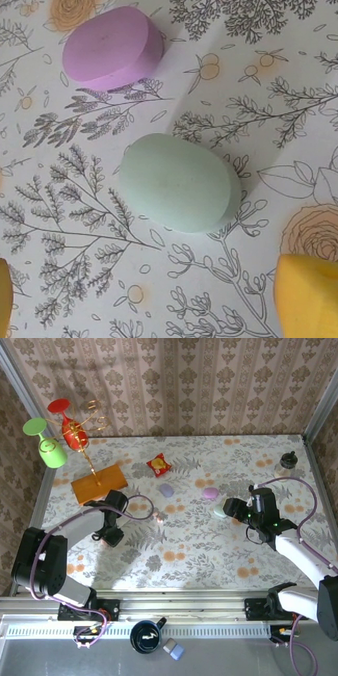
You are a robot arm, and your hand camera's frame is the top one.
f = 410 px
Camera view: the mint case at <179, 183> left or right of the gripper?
That's right.

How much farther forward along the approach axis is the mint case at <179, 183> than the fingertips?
The mint case at <179, 183> is 0.085 m ahead.

